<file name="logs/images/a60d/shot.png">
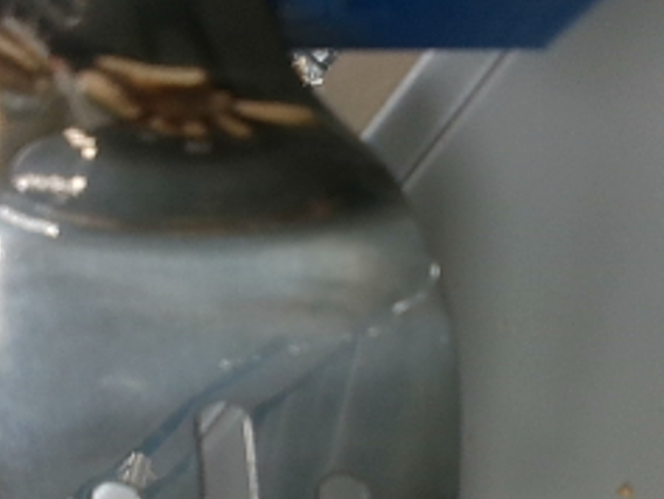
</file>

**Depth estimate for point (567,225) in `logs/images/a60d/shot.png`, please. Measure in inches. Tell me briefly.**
Looks like 5.2 inches.

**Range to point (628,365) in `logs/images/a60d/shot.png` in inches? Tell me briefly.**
Roughly 5.5 inches.

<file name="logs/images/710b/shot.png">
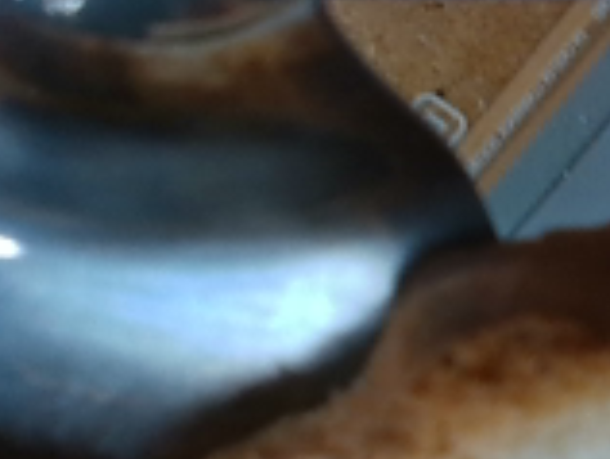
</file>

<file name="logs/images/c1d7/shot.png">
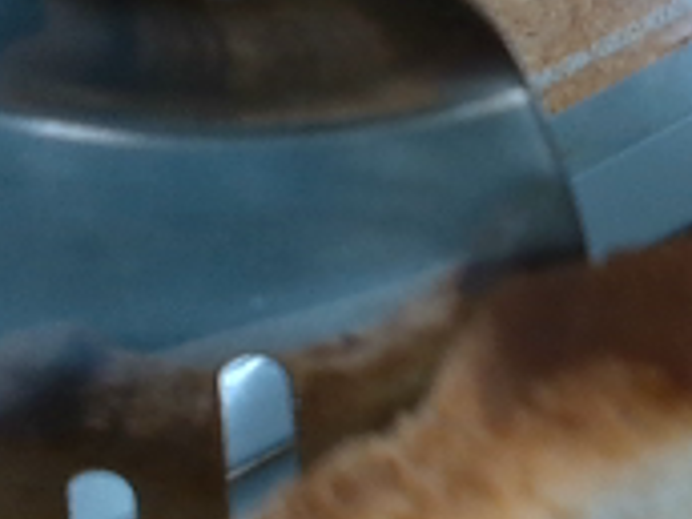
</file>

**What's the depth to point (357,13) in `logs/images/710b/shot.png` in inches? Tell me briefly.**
11.0 inches or so.

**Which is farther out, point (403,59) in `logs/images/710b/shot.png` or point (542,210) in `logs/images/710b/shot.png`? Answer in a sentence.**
The more distant is point (403,59) in `logs/images/710b/shot.png`.

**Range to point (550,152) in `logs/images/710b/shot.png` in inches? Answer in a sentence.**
The camera is 8.8 inches from point (550,152) in `logs/images/710b/shot.png`.

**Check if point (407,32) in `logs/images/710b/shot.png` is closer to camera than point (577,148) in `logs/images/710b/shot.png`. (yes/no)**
no

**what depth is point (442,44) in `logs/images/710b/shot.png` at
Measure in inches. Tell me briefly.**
11.1 inches from the camera.

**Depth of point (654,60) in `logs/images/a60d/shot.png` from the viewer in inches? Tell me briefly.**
5.1 inches or so.

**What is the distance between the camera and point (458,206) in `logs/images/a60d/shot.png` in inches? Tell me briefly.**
5.1 inches.

